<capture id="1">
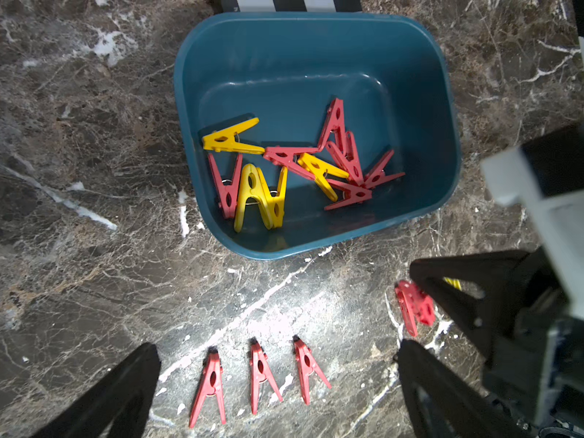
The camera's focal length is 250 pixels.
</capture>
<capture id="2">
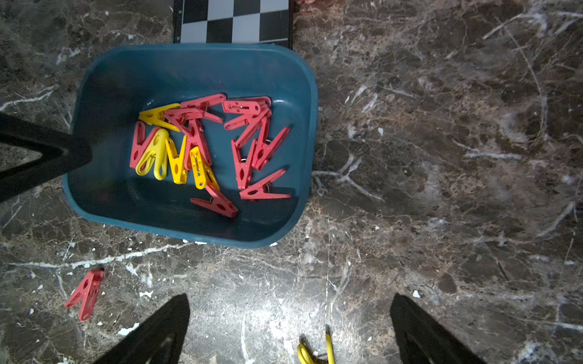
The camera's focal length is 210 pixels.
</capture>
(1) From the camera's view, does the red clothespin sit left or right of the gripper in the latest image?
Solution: left
